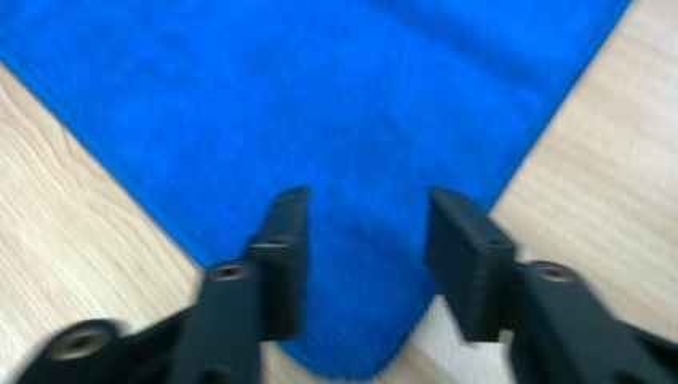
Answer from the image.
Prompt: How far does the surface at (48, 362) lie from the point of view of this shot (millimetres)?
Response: 48 millimetres

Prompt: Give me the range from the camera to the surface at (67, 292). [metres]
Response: 0.122 metres

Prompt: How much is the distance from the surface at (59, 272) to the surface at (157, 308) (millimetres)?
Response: 40 millimetres

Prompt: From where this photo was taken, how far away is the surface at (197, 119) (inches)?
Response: 5.9 inches

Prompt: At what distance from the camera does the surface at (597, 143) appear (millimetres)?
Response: 148 millimetres

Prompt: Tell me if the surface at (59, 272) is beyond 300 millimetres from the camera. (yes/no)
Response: no

